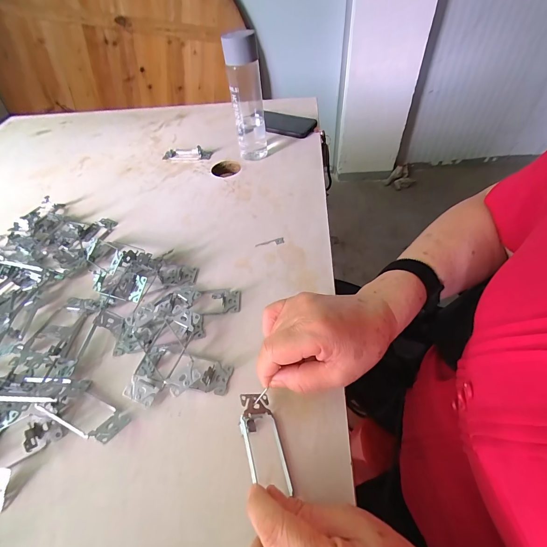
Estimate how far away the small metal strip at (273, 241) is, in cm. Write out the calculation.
Edge pixels: (255, 247), (284, 239)
Real size ~ 4.6 cm
Apparent size = sqrt((284 - 255)**2 + (247 - 239)**2) = 30 px
Focal length ~ 290 px
Depth = focal length * real size / apparent size = 290 * 4.6 / 30 = 44.5 cm
